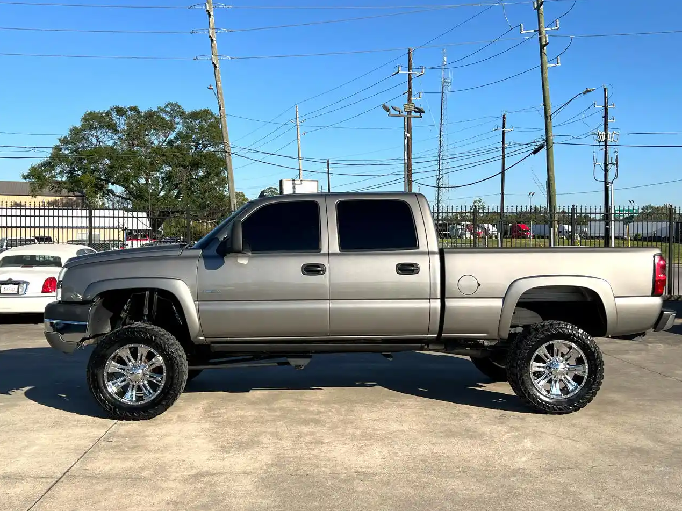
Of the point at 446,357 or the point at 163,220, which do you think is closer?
the point at 446,357

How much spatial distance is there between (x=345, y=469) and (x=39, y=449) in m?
2.40

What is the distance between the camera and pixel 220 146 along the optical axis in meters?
61.0

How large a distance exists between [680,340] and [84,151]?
56996 millimetres

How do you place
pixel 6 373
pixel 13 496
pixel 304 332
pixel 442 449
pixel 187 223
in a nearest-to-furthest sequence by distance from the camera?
pixel 13 496 → pixel 442 449 → pixel 304 332 → pixel 6 373 → pixel 187 223

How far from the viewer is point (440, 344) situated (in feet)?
20.7

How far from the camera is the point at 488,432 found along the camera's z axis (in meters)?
5.56

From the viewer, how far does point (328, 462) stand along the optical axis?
191 inches

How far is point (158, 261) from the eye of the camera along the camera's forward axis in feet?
19.8

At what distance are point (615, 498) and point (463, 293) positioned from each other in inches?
90.3

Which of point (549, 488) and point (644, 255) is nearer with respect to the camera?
point (549, 488)

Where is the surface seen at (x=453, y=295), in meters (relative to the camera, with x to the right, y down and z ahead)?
(1.03, 0.37, 6.02)

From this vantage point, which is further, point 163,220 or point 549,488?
point 163,220

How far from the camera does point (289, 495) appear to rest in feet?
13.8

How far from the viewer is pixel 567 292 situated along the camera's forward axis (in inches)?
248

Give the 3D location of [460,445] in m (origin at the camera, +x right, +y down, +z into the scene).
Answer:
(0.94, 1.50, 5.21)

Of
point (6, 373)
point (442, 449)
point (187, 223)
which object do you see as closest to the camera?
point (442, 449)

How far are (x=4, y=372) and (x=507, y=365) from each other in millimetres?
5931

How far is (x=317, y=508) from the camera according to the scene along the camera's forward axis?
4.01m

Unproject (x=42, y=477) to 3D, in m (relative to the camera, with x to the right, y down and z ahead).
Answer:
(-2.03, 1.51, 4.50)

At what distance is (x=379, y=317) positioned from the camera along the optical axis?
5984 millimetres

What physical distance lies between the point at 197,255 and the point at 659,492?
4.12 m

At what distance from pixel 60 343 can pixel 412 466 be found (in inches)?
136
